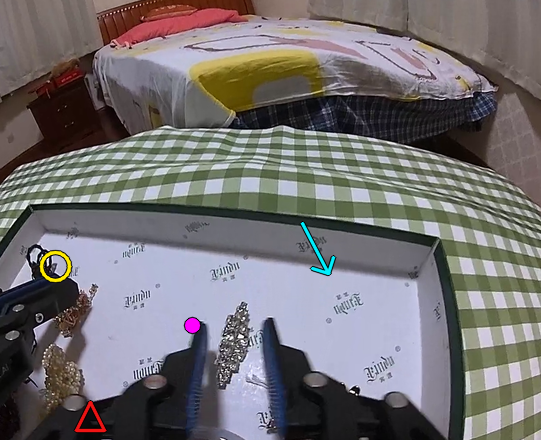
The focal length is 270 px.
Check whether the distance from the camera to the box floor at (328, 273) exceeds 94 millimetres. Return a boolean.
True

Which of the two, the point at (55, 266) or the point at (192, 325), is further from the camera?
The point at (55, 266)

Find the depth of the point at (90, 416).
About 49 millimetres

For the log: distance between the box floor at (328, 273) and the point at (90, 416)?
About 145 millimetres

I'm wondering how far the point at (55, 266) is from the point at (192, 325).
About 137 millimetres

